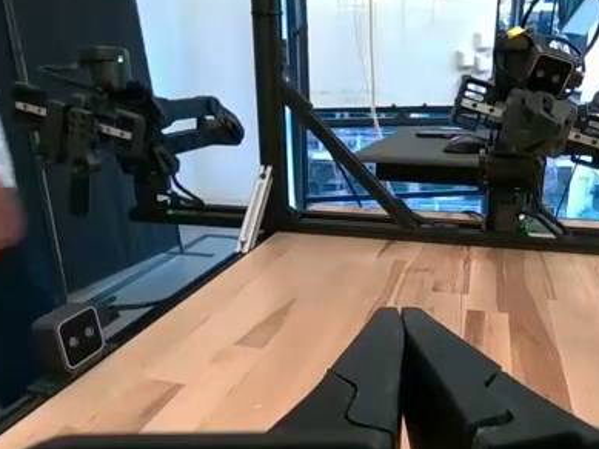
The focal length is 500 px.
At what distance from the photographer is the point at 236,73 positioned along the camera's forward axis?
10.962 feet

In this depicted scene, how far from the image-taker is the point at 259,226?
783 millimetres

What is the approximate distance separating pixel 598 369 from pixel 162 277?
282.3 centimetres

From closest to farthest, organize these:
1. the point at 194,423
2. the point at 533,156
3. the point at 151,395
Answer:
the point at 194,423
the point at 151,395
the point at 533,156

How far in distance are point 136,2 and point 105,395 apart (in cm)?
282.0

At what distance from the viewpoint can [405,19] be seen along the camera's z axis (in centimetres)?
310.3

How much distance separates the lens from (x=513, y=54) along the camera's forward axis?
57.1 centimetres

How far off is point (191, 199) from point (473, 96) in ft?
1.840

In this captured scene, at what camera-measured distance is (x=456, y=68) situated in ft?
10.463

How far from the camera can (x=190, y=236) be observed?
368.1 cm

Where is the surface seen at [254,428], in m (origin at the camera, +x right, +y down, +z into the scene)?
(-0.032, 0.150, 0.368)

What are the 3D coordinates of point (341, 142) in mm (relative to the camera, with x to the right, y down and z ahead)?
(66, -126, 774)

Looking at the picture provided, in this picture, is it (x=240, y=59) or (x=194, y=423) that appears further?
(x=240, y=59)

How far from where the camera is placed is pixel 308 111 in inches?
30.50

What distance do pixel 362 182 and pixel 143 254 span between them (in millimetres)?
2563

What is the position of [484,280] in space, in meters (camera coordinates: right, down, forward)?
(0.234, 0.071, 0.608)

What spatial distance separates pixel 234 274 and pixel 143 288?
234.9 cm

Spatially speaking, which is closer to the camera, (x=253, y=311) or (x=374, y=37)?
(x=253, y=311)

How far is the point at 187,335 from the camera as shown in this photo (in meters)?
0.510

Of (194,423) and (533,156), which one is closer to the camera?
(194,423)

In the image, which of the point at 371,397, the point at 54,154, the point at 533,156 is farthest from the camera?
the point at 54,154

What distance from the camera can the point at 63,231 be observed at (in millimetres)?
2565

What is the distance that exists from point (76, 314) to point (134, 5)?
274.1cm
